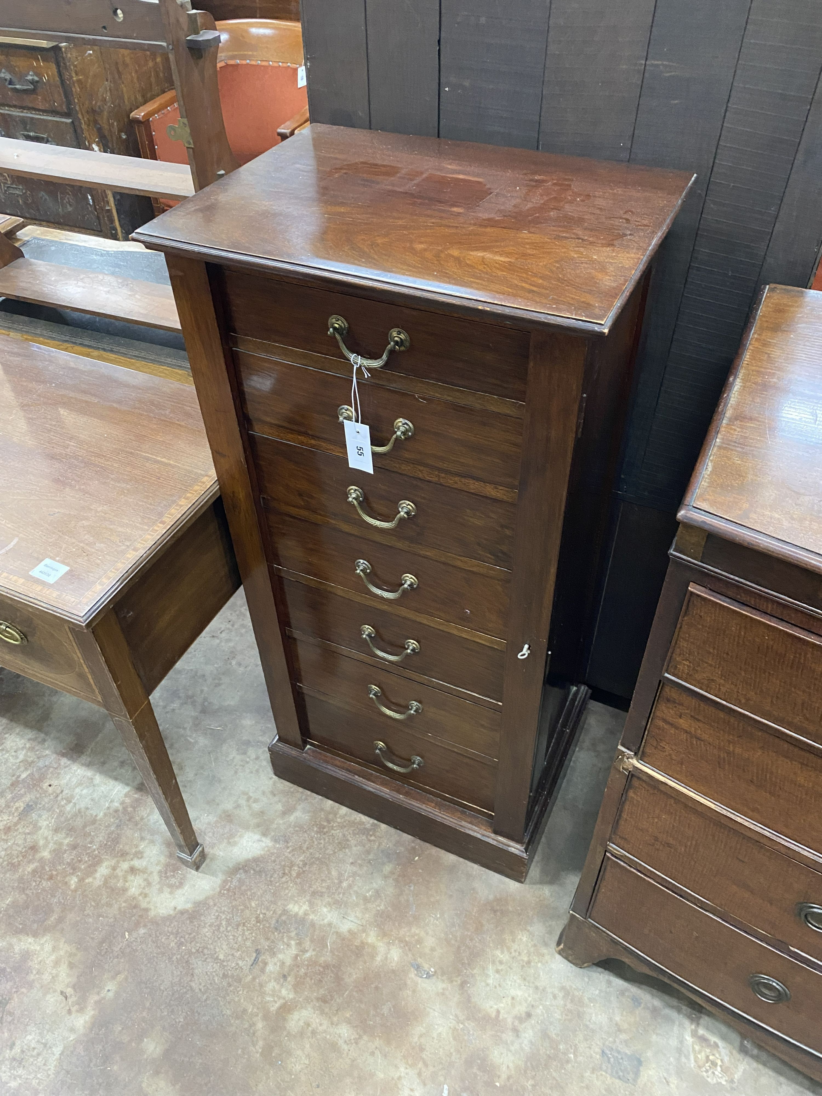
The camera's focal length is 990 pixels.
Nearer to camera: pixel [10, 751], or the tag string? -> It's the tag string.
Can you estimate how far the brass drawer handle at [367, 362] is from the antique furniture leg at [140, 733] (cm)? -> Around 73cm.
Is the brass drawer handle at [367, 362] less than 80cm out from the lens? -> No
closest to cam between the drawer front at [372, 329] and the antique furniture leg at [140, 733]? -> The drawer front, I think.
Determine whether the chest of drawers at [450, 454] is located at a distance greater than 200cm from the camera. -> No
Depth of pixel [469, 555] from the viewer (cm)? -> The camera is 137cm from pixel [469, 555].
